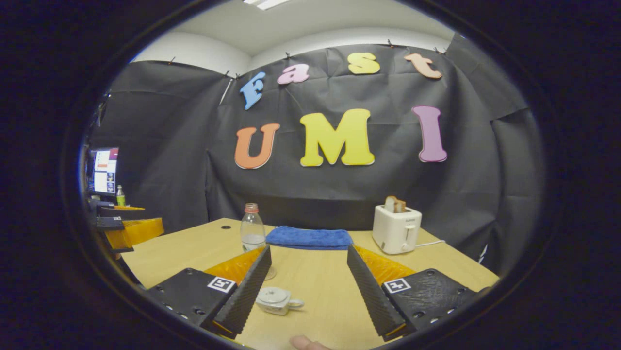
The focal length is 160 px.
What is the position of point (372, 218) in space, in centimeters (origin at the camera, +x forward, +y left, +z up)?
(66.4, -28.1, -20.6)

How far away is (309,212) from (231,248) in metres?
0.41

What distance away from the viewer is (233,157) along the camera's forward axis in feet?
3.06

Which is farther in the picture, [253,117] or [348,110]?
[253,117]

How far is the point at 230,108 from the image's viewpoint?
3.416 ft

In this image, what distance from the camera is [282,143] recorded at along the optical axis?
0.83 metres

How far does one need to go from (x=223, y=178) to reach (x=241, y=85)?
0.97 meters

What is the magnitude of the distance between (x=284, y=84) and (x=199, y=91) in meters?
0.80

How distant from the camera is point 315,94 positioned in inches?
31.27

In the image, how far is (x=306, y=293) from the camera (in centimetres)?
27.4

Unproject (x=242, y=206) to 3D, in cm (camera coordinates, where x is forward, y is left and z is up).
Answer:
(87.9, 42.5, -19.6)

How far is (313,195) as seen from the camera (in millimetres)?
739

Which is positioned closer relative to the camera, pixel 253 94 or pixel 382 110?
pixel 382 110

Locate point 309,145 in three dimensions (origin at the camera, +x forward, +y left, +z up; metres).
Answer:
(0.778, 0.012, 0.190)

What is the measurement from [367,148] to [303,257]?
57.8 centimetres

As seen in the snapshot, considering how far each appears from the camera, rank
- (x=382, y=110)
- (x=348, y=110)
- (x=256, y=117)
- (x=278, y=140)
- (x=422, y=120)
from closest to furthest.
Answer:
1. (x=422, y=120)
2. (x=382, y=110)
3. (x=348, y=110)
4. (x=278, y=140)
5. (x=256, y=117)

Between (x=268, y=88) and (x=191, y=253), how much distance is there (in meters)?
1.21

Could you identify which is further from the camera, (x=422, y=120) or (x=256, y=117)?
(x=256, y=117)

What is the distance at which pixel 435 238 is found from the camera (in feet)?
1.45

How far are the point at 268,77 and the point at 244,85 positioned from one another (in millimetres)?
260

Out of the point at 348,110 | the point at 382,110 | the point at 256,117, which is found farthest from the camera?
the point at 256,117

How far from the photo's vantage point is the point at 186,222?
2.484 ft

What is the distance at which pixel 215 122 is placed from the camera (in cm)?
103.5
